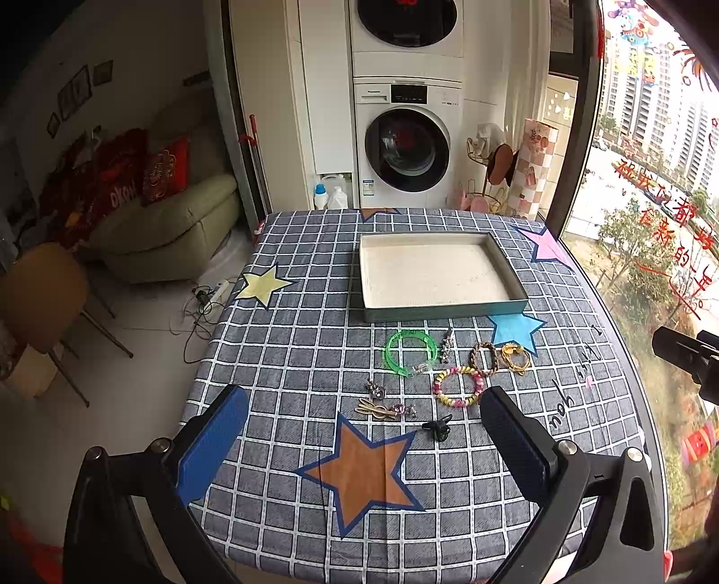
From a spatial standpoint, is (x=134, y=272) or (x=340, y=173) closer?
(x=134, y=272)

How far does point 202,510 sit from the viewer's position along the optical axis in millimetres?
246

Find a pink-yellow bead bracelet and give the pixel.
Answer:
(458,386)

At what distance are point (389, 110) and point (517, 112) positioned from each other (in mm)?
719

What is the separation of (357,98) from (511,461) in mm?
1614

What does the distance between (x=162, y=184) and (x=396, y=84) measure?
4.734 ft

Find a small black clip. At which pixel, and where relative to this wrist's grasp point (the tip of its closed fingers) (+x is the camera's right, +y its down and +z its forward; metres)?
(438, 426), offset (0.095, 0.114, 0.184)

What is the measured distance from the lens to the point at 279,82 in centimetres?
89.2

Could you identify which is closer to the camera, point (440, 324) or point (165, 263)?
point (440, 324)

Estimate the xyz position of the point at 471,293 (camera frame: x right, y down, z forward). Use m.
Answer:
(0.199, -0.025, 0.479)

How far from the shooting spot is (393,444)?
318mm

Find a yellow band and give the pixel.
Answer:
[516, 358]

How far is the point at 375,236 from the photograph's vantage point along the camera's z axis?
56.7cm

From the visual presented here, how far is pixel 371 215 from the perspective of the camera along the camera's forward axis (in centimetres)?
67.4

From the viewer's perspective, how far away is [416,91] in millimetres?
1127

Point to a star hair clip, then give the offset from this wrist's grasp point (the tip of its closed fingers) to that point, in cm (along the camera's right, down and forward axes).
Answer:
(446, 344), offset (12.7, 2.2, 27.4)

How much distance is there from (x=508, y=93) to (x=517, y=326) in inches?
57.39

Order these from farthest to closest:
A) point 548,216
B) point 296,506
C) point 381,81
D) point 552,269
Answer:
point 548,216, point 381,81, point 552,269, point 296,506

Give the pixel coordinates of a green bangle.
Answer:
(410, 353)

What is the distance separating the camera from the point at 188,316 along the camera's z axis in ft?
3.985

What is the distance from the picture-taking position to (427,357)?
1.313 feet

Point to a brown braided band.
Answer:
(484, 358)

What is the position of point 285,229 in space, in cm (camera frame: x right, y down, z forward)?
(-19.1, -19.2, 65.3)
